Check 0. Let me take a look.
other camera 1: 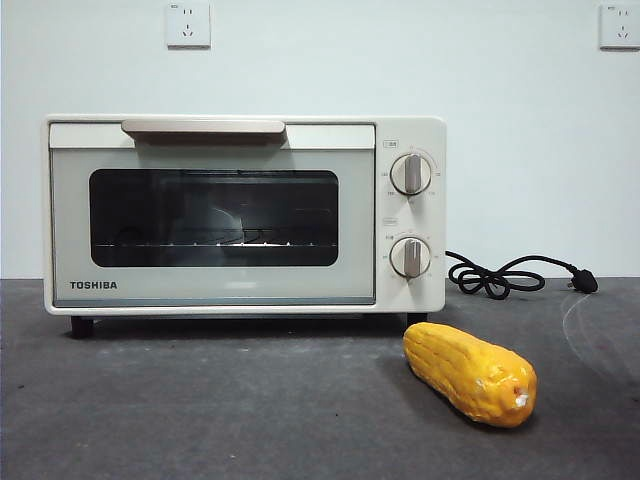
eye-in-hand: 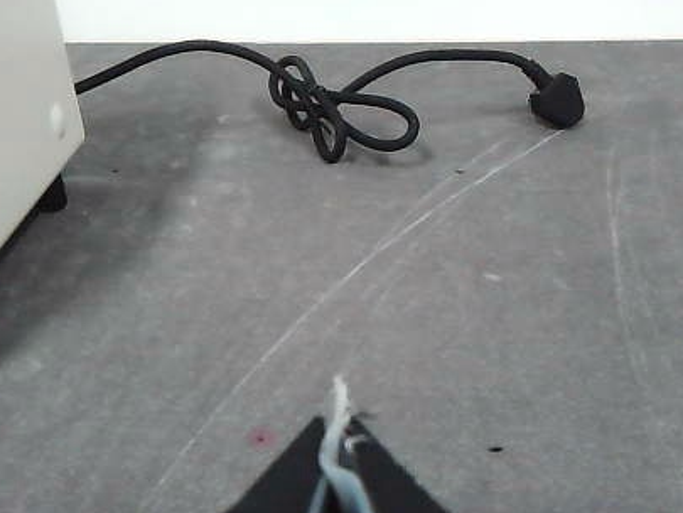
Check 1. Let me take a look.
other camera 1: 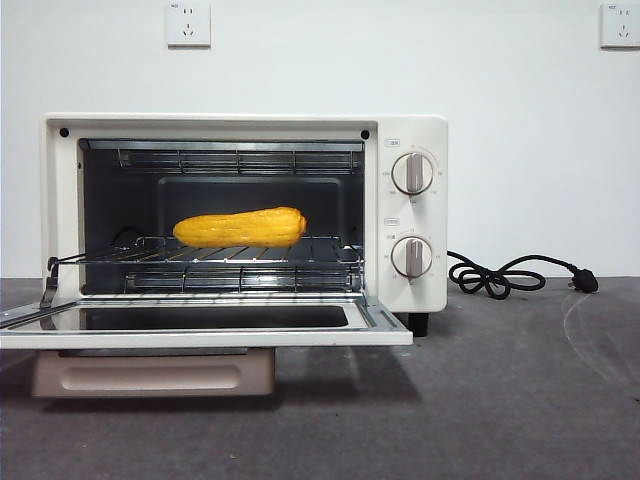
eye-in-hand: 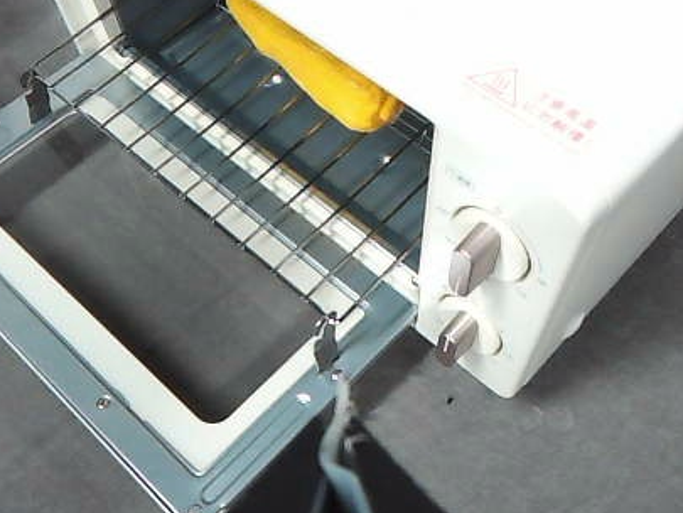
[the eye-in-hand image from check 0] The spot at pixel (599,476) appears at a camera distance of 27.0 centimetres.
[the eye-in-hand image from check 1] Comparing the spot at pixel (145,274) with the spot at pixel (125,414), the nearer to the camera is the spot at pixel (125,414).
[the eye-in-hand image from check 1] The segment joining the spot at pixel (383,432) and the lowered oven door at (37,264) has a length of 24.0 centimetres.
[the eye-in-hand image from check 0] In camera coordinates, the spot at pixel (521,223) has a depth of 42.9 centimetres.
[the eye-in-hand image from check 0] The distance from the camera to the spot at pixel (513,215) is 43.7 centimetres.
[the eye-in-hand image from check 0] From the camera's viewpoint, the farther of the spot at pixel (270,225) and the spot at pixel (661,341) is the spot at pixel (270,225).
